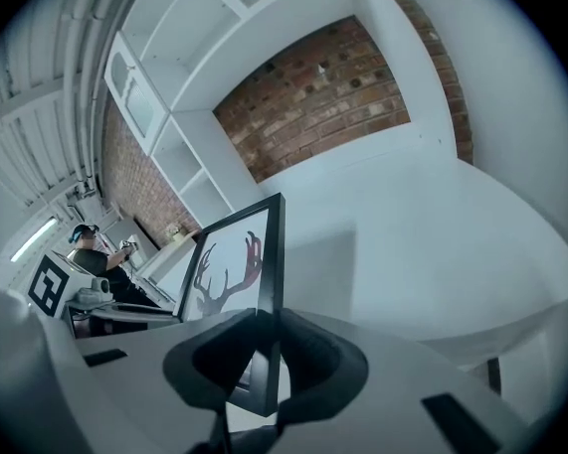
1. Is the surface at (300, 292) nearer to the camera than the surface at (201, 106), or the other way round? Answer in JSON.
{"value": "surface at (300, 292)"}
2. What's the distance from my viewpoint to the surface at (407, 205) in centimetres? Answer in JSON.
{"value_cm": 21.2}
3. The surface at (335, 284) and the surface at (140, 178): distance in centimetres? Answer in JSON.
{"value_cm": 193.8}
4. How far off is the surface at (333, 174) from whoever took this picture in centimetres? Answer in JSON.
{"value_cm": 52.5}
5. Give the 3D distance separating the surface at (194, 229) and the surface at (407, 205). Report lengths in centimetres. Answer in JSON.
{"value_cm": 154.6}
